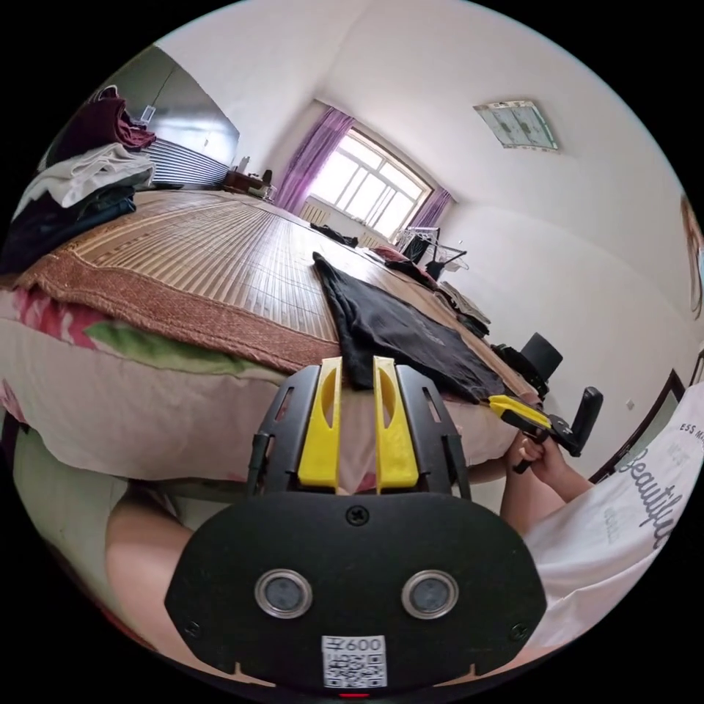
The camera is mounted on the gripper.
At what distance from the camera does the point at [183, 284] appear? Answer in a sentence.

The distance between the camera and the point at [183, 284] comes out to 0.18 m.

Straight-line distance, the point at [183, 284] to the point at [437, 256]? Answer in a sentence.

The real-world distance between the point at [183, 284] and the point at [437, 256] is approximately 4.30 m.

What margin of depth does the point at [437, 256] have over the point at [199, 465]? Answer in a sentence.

Relative to the camera, the point at [437, 256] is deeper than the point at [199, 465] by 3.42 m.

